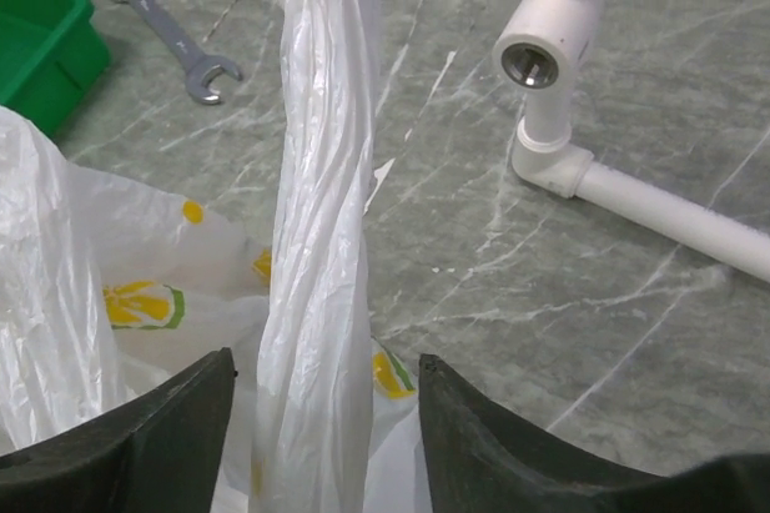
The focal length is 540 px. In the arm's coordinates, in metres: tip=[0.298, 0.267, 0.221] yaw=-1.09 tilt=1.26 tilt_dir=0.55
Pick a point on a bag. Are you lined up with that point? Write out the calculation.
Bag: at (23, 302)
Going straight down, the gripper lands at: (322, 365)
Error right in the picture ≈ -0.074 m
Error up in the picture ≈ 0.012 m
Picture right, in the arm's axes = (cos(yaw), sin(yaw)) = (cos(-1.09), sin(-1.09)) = (0.462, -0.887)
Picture up, in the arm's axes = (-sin(yaw), cos(yaw)) = (0.887, 0.462)
Move = error right × picture right + error up × picture up = -0.074 × (0.462, -0.887) + 0.012 × (0.887, 0.462) = (-0.024, 0.071) m
Goal = tip + move = (0.298, 0.267) + (-0.024, 0.071) = (0.274, 0.338) m
Length of the move = √((-0.024)² + 0.071²) = 0.075 m
Lined up (within 0.02 m)? 0.075 ≥ 0.02, so no
